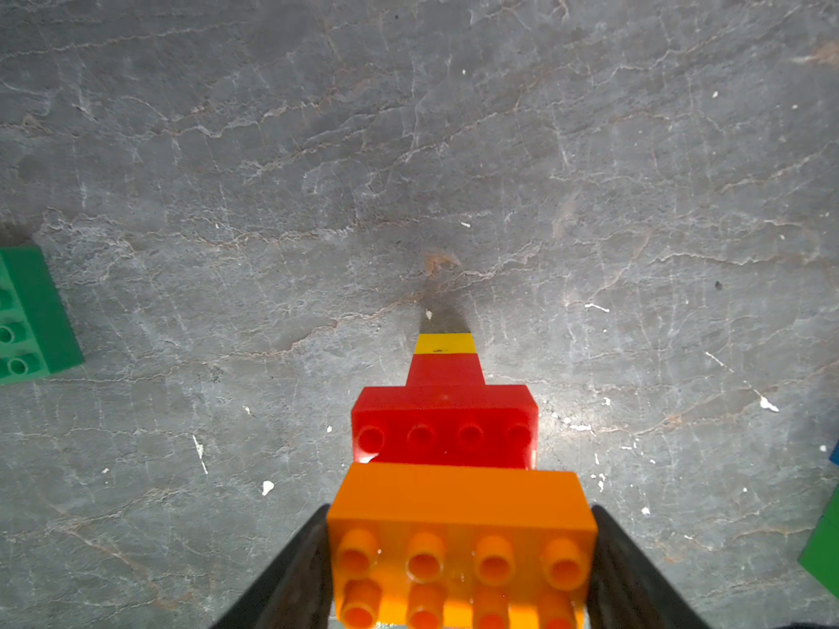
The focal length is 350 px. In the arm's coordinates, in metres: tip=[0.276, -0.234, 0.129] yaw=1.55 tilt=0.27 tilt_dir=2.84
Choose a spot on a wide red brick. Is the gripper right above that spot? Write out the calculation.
Wide red brick: at (444, 414)
Spot straight below the gripper: (461, 517)
Gap right in the picture ≈ -0.003 m
Gap up in the picture ≈ 0.015 m
Picture right, in the arm's axes = (cos(yaw), sin(yaw)) = (cos(1.55), sin(1.55)) = (0.021, 1.000)
Picture up, in the arm's axes = (-sin(yaw), cos(yaw)) = (-1.000, 0.021)
Move = gap right × picture right + gap up × picture up = -0.003 × (0.021, 1.000) + 0.015 × (-1.000, 0.021) = (-0.015, -0.003) m
Target = tip + move = (0.276, -0.234) + (-0.015, -0.003) = (0.261, -0.237) m
Length of the move = √((-0.015)² + (-0.003)²) = 0.015 m
Lined up (within 0.02 m)? 0.015 < 0.02, so yes
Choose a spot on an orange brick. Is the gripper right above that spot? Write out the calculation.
Orange brick: at (462, 501)
Spot straight below the gripper: (461, 517)
Gap right in the picture ≈ 0.000 m
Gap up in the picture ≈ 0.012 m
Picture right, in the arm's axes = (cos(yaw), sin(yaw)) = (cos(1.55), sin(1.55)) = (0.021, 1.000)
Picture up, in the arm's axes = (-sin(yaw), cos(yaw)) = (-1.000, 0.021)
Move = gap right × picture right + gap up × picture up = 0.000 × (0.021, 1.000) + 0.012 × (-1.000, 0.021) = (-0.012, 0.000) m
Target = tip + move = (0.276, -0.234) + (-0.012, 0.000) = (0.264, -0.234) m
Length of the move = √((-0.012)² + 0.000²) = 0.012 m
Lined up (within 0.02 m)? 0.012 < 0.02, so yes
